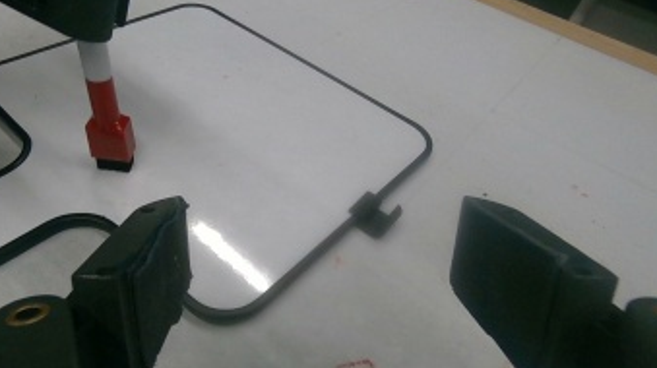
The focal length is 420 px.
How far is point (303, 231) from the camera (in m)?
0.180
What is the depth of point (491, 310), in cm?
8.5
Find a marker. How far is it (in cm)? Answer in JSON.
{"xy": [109, 134], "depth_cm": 17.5}
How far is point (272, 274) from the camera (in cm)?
16.4
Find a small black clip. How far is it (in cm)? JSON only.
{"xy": [375, 221], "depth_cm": 18.8}
